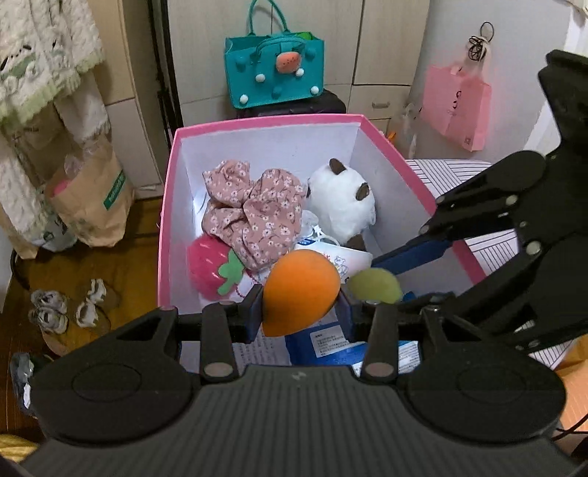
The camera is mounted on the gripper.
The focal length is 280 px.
Nearer to camera: the point at (340, 212), or the point at (286, 386)?
The nearer one is the point at (286, 386).
Say the depth of the point at (337, 334). A rough figure will do.
The point at (337, 334) sits about 208 millimetres away.
How far from the point at (286, 386) is the point at (413, 110)? A rough figure will do.
Just about 1296 millimetres.
